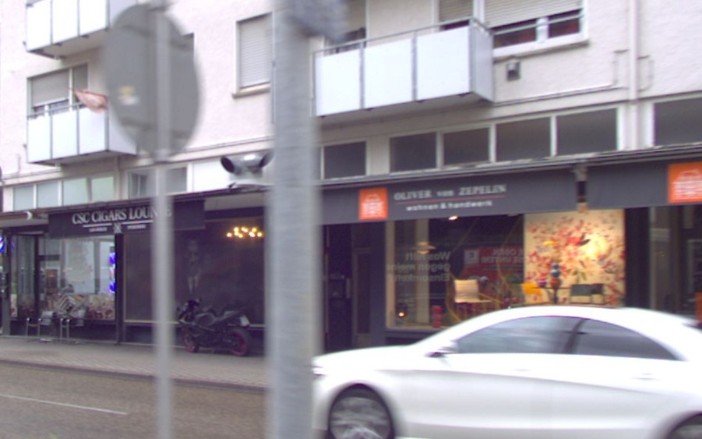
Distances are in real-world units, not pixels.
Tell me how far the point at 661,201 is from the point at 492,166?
3.84 m

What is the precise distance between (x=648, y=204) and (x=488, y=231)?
919 centimetres

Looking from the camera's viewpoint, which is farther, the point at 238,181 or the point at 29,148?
the point at 29,148

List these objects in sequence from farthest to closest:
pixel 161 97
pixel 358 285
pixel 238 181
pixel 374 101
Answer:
pixel 358 285, pixel 238 181, pixel 374 101, pixel 161 97

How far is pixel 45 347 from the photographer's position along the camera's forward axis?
1879cm

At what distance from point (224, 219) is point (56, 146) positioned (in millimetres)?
4913

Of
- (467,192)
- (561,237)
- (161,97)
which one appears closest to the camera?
(161,97)

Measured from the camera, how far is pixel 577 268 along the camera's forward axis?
15147 mm

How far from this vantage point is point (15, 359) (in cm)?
1604

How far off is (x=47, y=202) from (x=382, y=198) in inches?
454

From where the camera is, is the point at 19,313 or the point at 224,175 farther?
the point at 19,313

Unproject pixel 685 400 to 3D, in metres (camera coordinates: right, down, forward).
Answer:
(2.40, 1.29, 6.03)

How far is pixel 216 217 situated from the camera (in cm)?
1719

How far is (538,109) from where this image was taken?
13735mm

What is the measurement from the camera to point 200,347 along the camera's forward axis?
53.1 feet

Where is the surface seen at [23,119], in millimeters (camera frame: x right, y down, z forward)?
(-9094, -2730, 20758)

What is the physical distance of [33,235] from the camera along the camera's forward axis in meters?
20.6

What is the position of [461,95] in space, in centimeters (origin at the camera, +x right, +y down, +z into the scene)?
(177, -198, 1345)

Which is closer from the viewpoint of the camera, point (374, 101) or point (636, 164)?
point (636, 164)

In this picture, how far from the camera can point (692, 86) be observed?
12626mm

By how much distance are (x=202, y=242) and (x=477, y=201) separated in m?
7.52

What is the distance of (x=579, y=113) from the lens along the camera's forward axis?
1351 centimetres

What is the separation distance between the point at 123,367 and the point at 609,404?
35.1ft
